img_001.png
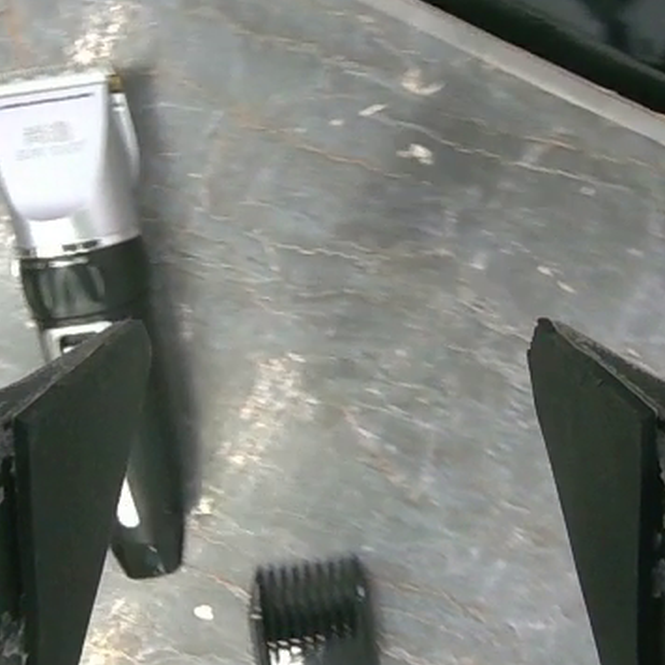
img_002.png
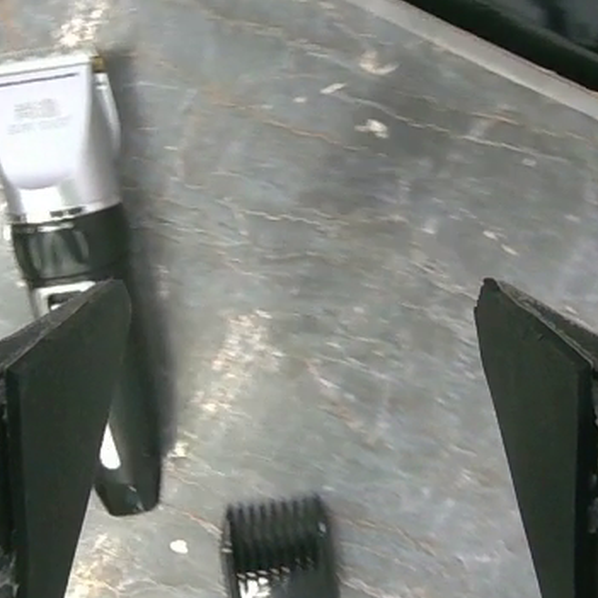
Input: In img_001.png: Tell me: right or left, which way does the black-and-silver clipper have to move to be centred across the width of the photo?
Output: Right
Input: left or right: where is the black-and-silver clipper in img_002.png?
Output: Left
